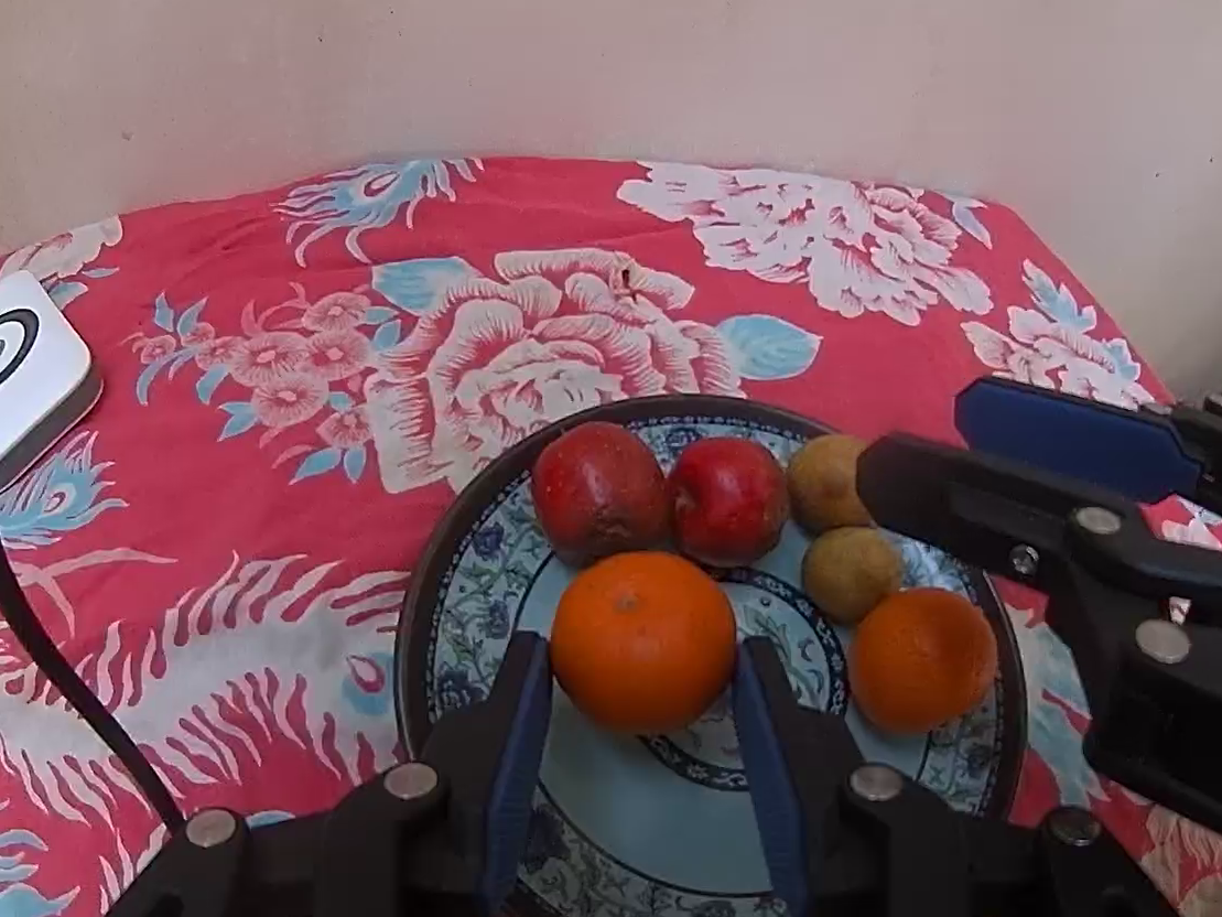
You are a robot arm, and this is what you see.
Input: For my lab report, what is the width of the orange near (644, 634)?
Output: 3.3 centimetres wide.
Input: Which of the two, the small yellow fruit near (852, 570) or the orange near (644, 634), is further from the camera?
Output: The small yellow fruit.
